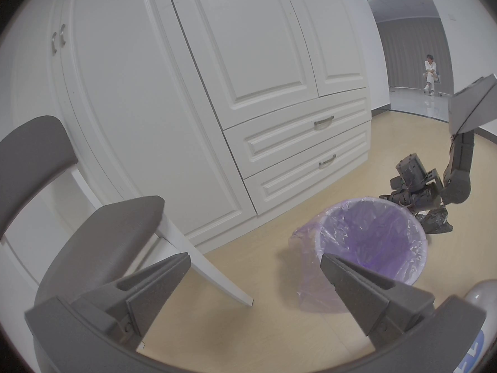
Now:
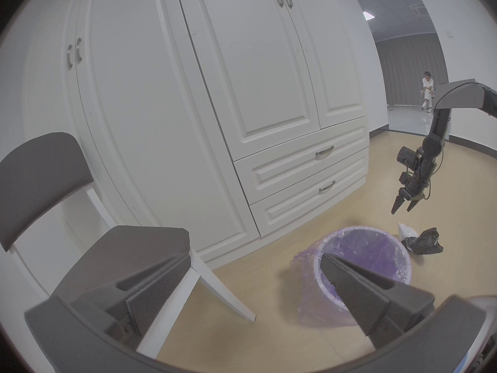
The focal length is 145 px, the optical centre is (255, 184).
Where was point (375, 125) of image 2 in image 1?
[376, 104]
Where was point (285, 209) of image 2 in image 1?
[282, 184]
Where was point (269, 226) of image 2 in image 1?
[266, 203]
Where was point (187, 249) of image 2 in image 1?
[156, 216]
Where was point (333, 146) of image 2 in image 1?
[332, 117]
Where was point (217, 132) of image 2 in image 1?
[203, 98]
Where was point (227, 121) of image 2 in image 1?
[214, 86]
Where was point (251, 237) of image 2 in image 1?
[247, 215]
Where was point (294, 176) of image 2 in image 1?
[292, 148]
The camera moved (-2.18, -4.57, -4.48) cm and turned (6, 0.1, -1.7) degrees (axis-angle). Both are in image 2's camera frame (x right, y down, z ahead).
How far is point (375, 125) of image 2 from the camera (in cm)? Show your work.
Match in image 1: (376, 104)
Lens distortion: too large to triangulate
Depth ~ 148.4 cm
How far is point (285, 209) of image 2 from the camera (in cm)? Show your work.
Match in image 1: (282, 184)
Lens distortion: small
Corrected for the turn = (282, 184) rotated by (-6, -0.1, 1.7) degrees = (282, 200)
Parallax in y = 200 - 209 = -9 px, too small to triangulate
Depth ~ 63.0 cm
